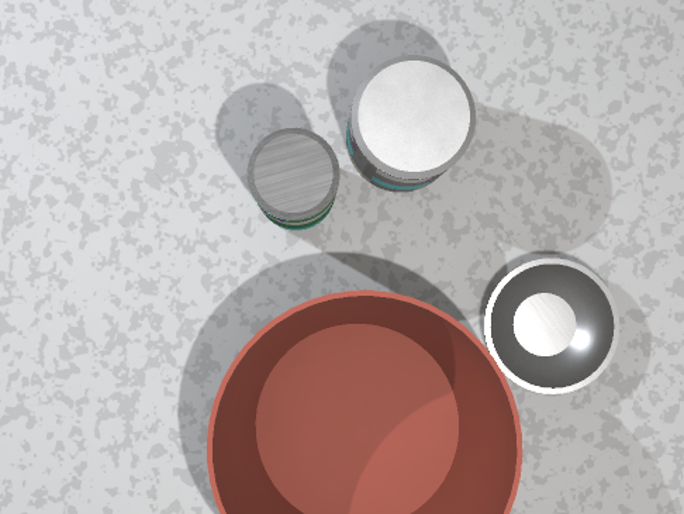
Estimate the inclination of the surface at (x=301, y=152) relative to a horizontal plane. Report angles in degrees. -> around 0 deg
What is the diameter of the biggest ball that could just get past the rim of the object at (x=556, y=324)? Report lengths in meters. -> around 0.081 m
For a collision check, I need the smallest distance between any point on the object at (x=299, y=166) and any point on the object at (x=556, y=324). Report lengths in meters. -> around 0.119 m
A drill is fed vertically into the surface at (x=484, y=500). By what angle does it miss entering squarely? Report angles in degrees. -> around 81 deg
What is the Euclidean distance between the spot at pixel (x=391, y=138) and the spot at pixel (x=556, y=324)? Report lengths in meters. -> around 0.195 m
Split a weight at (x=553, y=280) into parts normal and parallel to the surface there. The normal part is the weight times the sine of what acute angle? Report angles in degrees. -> around 53 deg
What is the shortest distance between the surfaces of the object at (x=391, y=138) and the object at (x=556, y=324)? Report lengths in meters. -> around 0.077 m
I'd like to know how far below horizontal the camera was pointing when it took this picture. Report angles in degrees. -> around 88 deg
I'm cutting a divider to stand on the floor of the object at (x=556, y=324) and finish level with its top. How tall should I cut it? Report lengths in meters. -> around 0.025 m
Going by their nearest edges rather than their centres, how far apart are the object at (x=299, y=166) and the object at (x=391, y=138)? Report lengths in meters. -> around 0.016 m
